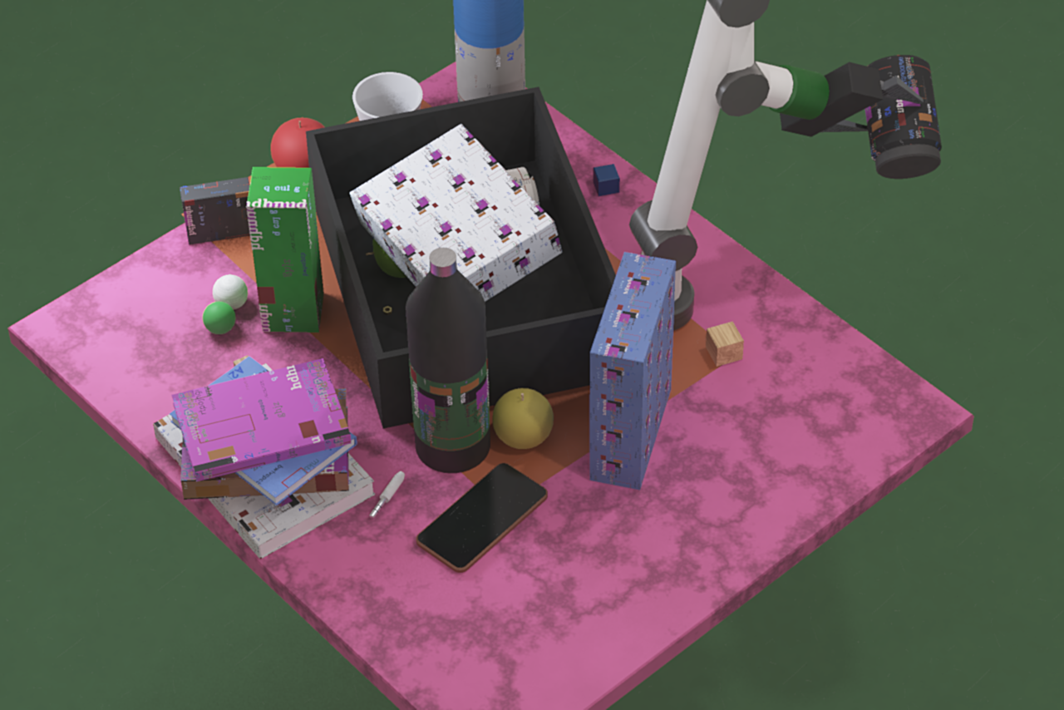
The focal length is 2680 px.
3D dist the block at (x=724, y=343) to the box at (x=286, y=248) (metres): 0.53
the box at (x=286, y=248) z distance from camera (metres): 3.15
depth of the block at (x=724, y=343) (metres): 3.19
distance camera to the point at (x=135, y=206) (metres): 4.59
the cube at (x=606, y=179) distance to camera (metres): 3.39
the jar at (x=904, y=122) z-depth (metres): 3.14
